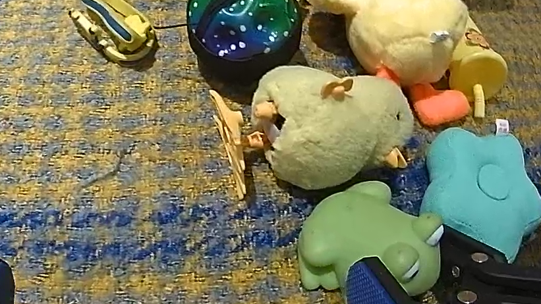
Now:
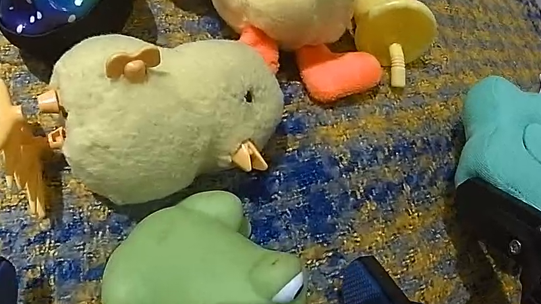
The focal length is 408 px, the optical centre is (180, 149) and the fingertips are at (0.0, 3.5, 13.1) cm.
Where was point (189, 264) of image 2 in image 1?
[371, 222]
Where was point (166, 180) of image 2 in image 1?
[347, 170]
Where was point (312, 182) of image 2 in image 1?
[423, 184]
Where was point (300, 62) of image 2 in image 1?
[412, 96]
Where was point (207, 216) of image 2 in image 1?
[373, 196]
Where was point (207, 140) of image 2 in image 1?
[374, 144]
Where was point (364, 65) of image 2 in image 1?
[457, 100]
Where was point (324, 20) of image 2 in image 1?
[435, 66]
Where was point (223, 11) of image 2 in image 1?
[362, 54]
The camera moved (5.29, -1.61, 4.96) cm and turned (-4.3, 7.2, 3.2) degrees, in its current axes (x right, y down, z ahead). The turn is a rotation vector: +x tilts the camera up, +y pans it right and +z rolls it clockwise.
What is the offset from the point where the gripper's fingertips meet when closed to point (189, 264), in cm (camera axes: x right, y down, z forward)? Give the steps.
In image 1: (371, 222)
Lens distortion: too large to triangulate
Depth by eye ≈ 9.9 cm
Right of the camera = (x − centre x) × depth / focal length = (189 − 180) × 9.9 / 408 = 0.2 cm
Down from the camera = (y − centre y) × depth / focal length = (264 − 149) × 9.9 / 408 = 2.8 cm
From the fingertips = (right, down, depth) − fingertips = (0.2, 2.8, 9.9) − (0.0, 3.5, 13.1) = (0.2, -0.7, -3.2) cm
Between the fingers? maybe
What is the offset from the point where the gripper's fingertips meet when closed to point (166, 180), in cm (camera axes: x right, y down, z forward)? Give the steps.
In image 1: (347, 170)
Lens distortion: too large to triangulate
Depth by eye ≈ 11.4 cm
Right of the camera = (x − centre x) × depth / focal length = (166 − 180) × 11.4 / 408 = -0.4 cm
Down from the camera = (y − centre y) × depth / focal length = (180 − 149) × 11.4 / 408 = 0.9 cm
From the fingertips = (right, down, depth) − fingertips = (-0.4, 0.9, 11.4) − (0.0, 3.5, 13.1) = (-0.4, -2.6, -1.7) cm
Between the fingers? no
